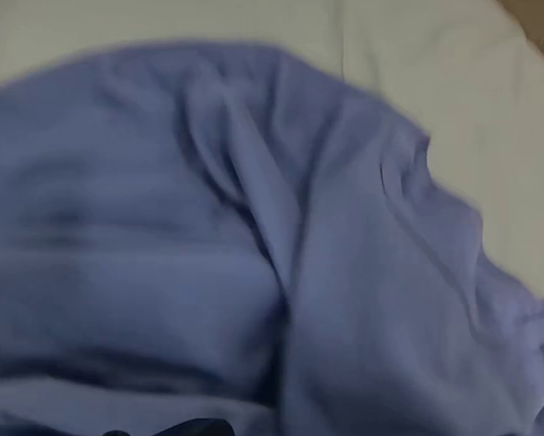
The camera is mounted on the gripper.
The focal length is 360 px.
* **pixel [323, 415] z-depth (millimetres):** 136
* **depth at pixel [371, 7] (millimetres):** 327
* **viewer distance to pixel [322, 401] (millimetres):** 138
